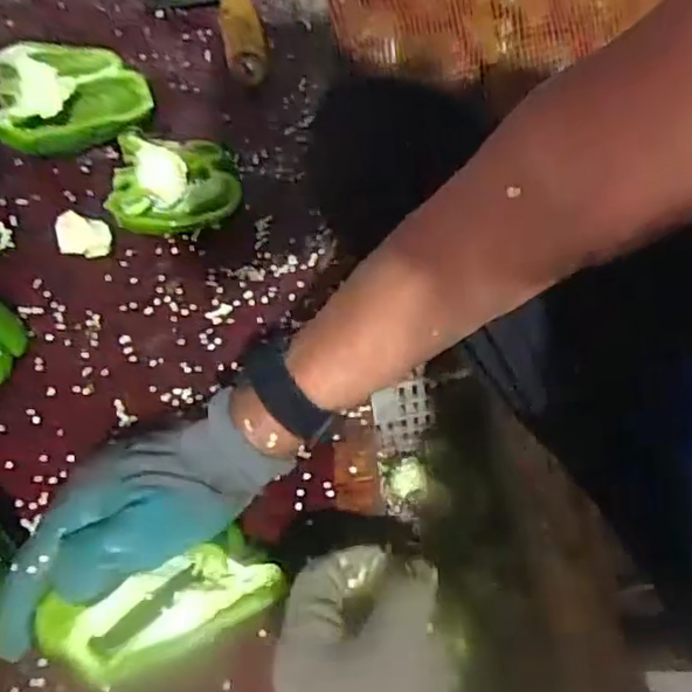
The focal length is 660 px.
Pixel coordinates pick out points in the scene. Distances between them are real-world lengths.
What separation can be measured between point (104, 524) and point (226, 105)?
0.36 metres

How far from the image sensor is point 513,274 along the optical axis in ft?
0.97

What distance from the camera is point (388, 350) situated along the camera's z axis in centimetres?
32.3

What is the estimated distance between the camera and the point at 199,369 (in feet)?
1.53

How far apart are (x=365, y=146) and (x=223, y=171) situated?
5.03 inches

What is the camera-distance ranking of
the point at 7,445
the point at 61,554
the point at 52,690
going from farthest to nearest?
1. the point at 7,445
2. the point at 52,690
3. the point at 61,554

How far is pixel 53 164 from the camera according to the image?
554 millimetres

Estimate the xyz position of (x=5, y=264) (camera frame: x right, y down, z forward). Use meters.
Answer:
(-0.229, -0.049, 0.521)

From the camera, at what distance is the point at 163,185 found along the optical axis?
0.51 m

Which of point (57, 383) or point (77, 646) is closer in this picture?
point (77, 646)

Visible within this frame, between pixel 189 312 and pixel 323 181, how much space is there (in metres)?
0.15

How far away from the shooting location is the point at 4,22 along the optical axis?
643 mm

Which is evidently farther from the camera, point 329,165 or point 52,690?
point 329,165

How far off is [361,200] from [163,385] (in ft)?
0.72

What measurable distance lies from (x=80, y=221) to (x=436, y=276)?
1.006 ft

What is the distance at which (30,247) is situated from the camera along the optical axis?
0.53 meters

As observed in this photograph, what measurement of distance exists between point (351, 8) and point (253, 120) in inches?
7.96

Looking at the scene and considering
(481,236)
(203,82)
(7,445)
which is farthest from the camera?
(203,82)

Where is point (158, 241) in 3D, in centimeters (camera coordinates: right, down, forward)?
(-12.6, -6.8, 51.4)

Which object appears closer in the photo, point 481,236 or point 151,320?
point 481,236

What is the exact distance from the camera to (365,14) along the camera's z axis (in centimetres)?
69.2

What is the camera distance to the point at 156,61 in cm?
60.4

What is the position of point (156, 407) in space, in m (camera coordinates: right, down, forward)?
(-0.119, 0.045, 0.456)
